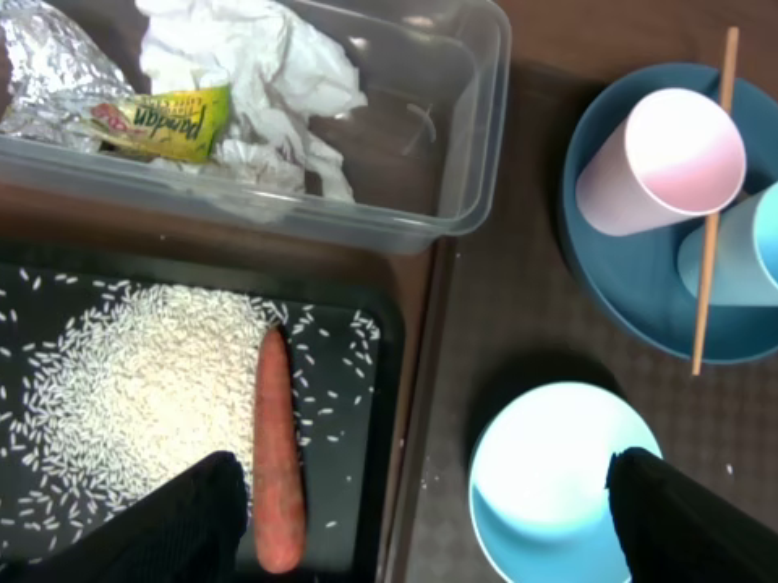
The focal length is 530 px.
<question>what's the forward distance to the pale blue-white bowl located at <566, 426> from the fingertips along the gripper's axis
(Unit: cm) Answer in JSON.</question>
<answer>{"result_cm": 19.6}</answer>
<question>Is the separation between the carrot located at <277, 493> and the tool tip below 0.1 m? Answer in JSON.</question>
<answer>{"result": false}</answer>
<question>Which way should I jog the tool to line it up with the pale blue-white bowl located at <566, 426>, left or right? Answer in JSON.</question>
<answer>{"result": "right"}</answer>
